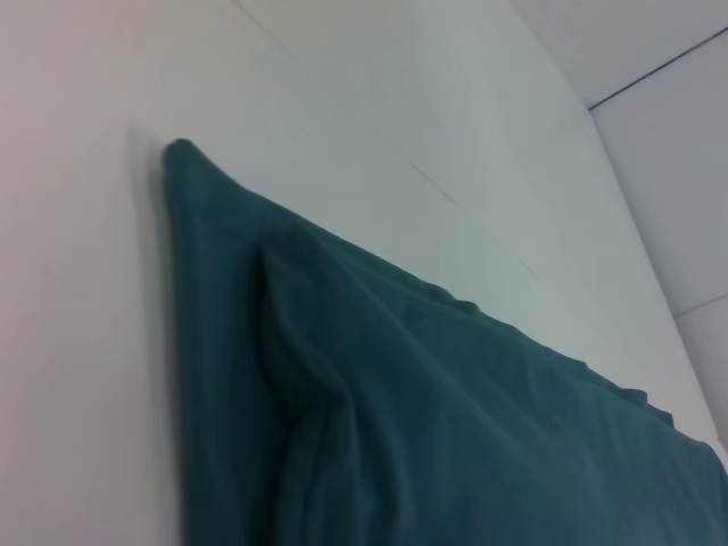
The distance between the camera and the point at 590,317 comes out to 574 millimeters.
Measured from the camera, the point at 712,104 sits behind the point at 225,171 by 731 millimeters.
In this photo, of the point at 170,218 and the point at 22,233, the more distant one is the point at 170,218.
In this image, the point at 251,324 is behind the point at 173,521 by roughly 48 millimeters.
